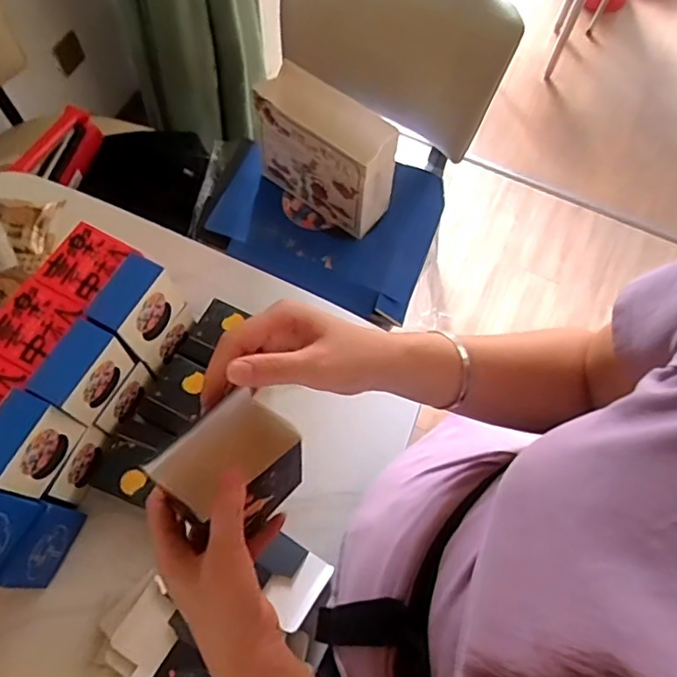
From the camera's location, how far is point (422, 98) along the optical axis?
3.478 feet

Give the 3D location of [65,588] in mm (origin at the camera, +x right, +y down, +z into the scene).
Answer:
(-310, 283, 637)

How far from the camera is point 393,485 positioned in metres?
0.561

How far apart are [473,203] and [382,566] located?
137.6cm

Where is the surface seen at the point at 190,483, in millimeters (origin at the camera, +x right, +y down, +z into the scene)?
(-93, 91, 354)

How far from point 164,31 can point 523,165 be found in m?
1.157

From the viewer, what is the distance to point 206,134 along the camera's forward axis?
1556mm

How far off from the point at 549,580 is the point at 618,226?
1.577 m

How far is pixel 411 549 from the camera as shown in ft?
1.429

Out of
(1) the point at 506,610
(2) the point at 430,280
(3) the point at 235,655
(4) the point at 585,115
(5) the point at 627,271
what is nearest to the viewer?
(1) the point at 506,610

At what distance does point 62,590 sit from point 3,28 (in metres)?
1.089

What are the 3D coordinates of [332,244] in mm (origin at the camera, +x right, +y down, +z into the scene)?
(-11, -185, 1103)

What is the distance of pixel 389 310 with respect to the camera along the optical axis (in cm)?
108.3

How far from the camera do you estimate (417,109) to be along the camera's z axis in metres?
1.079

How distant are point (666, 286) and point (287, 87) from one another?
0.830 m

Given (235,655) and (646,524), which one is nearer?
(646,524)

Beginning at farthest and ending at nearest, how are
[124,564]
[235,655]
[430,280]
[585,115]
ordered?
[585,115]
[430,280]
[124,564]
[235,655]

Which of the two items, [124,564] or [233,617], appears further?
[124,564]

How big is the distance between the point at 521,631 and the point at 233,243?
94.5 centimetres

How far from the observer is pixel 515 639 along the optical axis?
0.272 meters

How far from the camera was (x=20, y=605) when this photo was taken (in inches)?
24.71

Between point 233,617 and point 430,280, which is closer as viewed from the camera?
point 233,617

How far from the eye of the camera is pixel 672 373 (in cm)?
28.5
